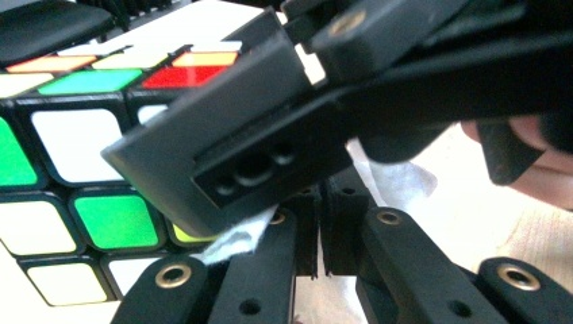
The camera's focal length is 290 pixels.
[request] Tell me if the cube seen at (73,142) is nearer to the camera than 2.9 centimeters.
[reply] no
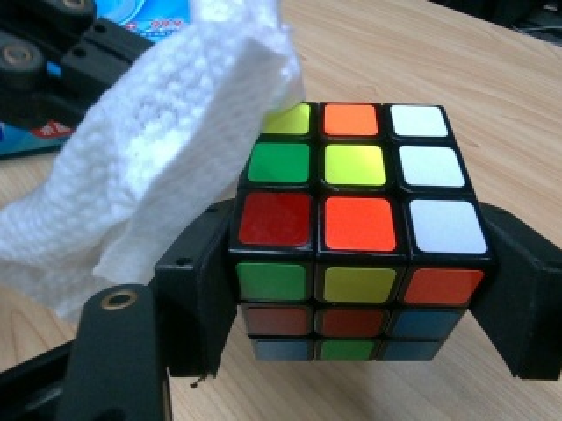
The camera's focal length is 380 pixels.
[request] Tell me if the spot at (499,109) is nearer to the camera than 20 centimeters.
[reply] no
